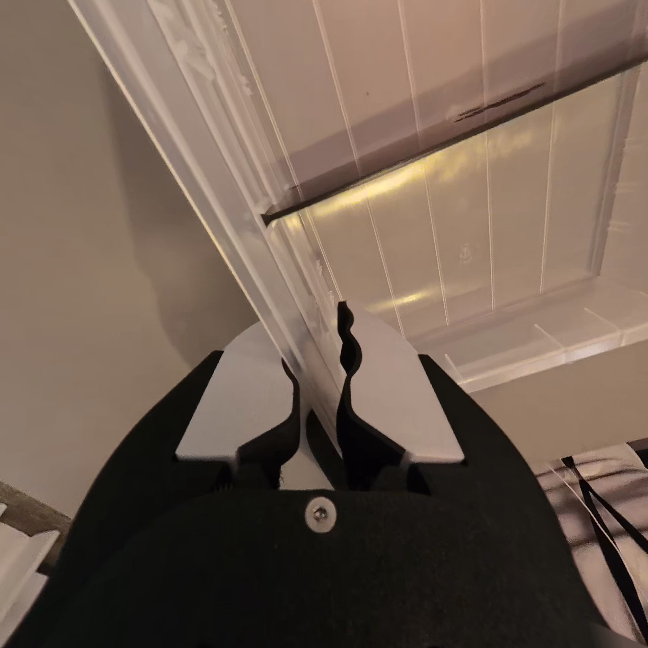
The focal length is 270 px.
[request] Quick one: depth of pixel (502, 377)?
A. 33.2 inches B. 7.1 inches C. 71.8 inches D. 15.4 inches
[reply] B.
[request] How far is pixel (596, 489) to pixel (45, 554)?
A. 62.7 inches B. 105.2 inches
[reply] B.
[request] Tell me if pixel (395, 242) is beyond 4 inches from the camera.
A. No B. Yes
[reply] B.
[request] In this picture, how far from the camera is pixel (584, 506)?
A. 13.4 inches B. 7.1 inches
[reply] A.
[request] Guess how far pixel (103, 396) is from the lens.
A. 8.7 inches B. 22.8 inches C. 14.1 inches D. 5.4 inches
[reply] A.
